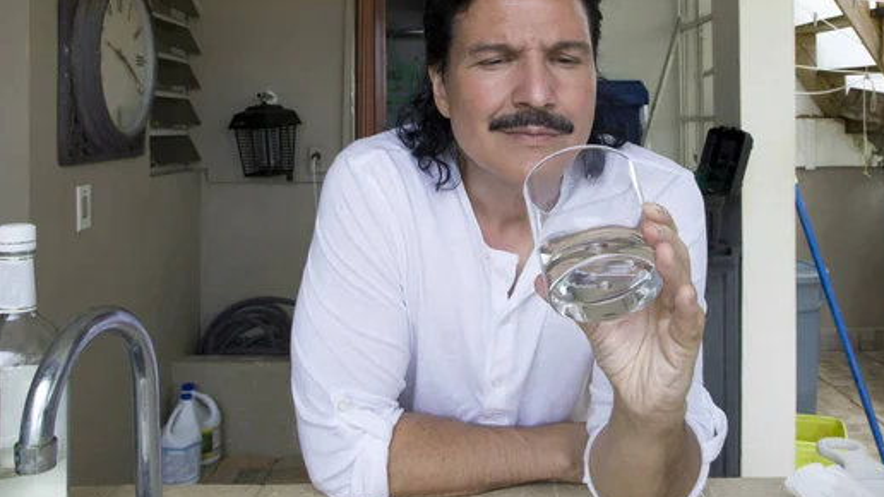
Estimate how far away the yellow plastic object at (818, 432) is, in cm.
297.1
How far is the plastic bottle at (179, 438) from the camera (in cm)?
309.8
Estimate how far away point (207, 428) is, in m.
3.31
